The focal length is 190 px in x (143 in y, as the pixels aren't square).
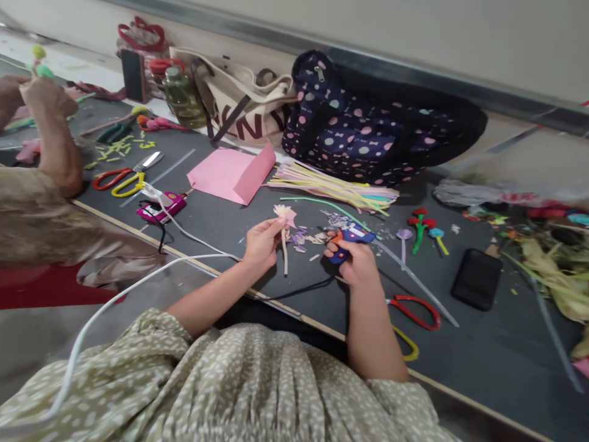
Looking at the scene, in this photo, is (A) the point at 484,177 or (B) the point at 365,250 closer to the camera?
(B) the point at 365,250

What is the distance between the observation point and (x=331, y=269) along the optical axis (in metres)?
0.435

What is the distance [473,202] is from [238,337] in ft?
2.143

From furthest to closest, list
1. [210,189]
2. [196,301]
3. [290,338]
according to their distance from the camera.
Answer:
[210,189] > [290,338] > [196,301]

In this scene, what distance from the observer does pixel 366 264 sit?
345 mm

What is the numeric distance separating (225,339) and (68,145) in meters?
0.627

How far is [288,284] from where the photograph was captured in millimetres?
402

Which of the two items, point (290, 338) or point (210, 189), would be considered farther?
point (210, 189)

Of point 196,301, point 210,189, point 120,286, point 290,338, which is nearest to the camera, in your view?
point 196,301

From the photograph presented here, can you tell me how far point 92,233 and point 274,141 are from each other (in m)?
0.728

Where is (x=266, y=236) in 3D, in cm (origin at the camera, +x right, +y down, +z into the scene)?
(-5.2, 3.6, 34.2)

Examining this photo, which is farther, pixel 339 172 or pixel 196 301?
pixel 339 172

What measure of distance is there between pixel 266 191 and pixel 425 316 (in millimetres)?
505

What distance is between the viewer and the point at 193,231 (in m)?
0.432

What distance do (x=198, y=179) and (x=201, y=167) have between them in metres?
0.049

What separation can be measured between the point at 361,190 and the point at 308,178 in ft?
0.460

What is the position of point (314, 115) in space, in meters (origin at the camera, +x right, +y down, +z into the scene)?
(0.041, -0.296, 0.415)

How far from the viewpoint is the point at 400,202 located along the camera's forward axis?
0.561 metres

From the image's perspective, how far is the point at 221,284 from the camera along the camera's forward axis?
0.302 metres

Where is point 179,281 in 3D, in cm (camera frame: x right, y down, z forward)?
(-62.6, 43.5, 100.1)

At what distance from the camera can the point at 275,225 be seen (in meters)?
0.360

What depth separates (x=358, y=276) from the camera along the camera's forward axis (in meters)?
0.355

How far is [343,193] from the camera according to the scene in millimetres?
502
